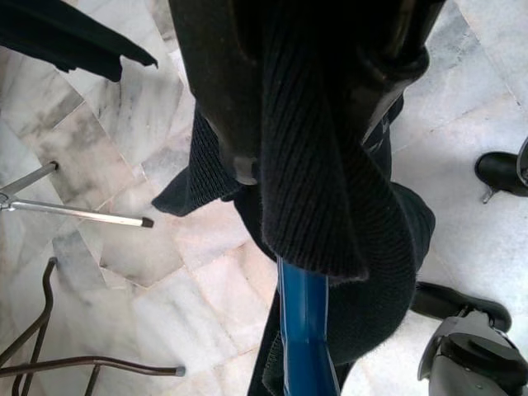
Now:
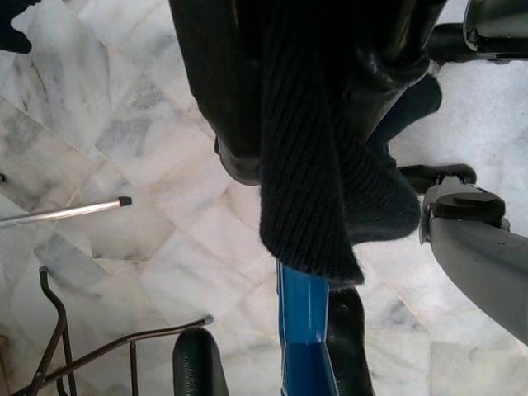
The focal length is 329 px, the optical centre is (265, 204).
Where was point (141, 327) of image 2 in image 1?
[114, 353]
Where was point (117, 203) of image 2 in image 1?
[139, 222]
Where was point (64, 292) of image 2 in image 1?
[61, 289]
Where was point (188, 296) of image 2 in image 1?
[170, 338]
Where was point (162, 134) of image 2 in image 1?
hidden
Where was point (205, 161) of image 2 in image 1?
[233, 210]
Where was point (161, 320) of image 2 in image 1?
[135, 353]
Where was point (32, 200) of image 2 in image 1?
[71, 194]
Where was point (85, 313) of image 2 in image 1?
[71, 316]
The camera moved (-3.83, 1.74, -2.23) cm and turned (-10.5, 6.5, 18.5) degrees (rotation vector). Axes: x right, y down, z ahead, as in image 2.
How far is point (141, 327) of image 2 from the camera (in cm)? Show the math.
Match in image 1: (114, 353)
Lens distortion: small
Without the rotation = (114, 353) rotated by (10.5, -6.5, -18.5) degrees = (126, 335)
Shift in x = 126 - 141 = -15 px
Pixels from centre = 126 - 265 = -139 px
Depth = (focal length × move right - pixels from centre × move ahead) / shift = (329 × (-3.83) - (-139) × (-2.23)) / (-15) = (-1260.07 - 309.97) / (-15) = -1570.04 / (-15) = 104.7 cm
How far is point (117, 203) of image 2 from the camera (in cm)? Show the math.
Match in image 1: (139, 222)
Lens distortion: small
Without the rotation = (139, 222) rotated by (10.5, -6.5, -18.5) degrees = (99, 209)
Shift in x = 99 - 117 = -18 px
Pixels from centre = 99 - 265 = -166 px
Depth = (focal length × move right - pixels from centre × move ahead) / shift = (329 × (-3.83) - (-166) × (-2.23)) / (-18) = (-1260.07 - 370.18) / (-18) = -1630.25 / (-18) = 90.6 cm
